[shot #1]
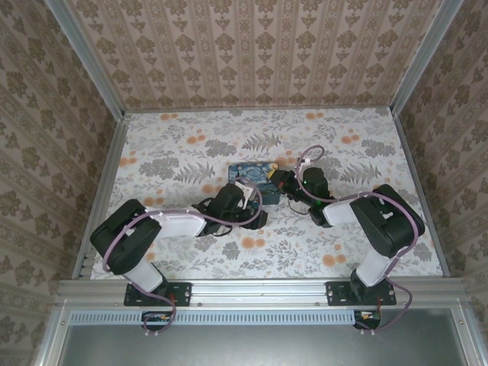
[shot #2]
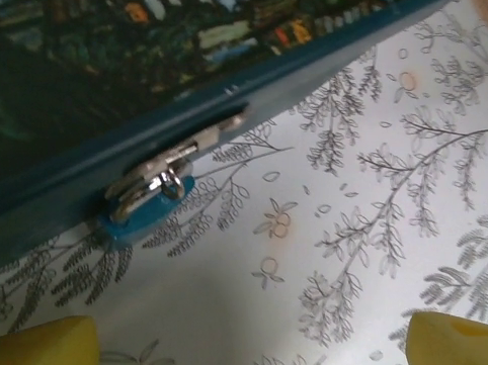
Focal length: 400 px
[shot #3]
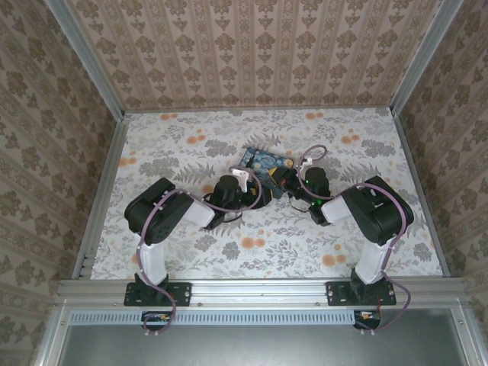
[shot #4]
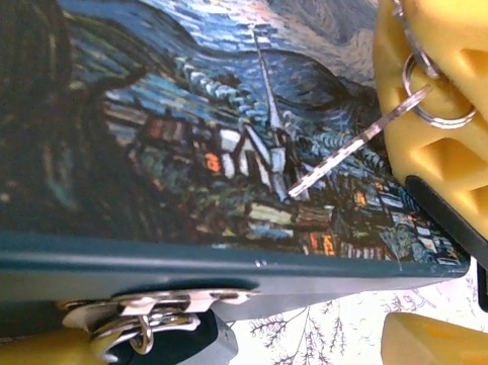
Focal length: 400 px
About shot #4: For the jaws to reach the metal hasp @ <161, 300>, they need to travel 1.4 cm to the left, 3.2 cm up and 2.5 cm back.
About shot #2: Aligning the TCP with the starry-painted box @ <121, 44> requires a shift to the left.
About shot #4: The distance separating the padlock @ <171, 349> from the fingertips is 2.5 cm.
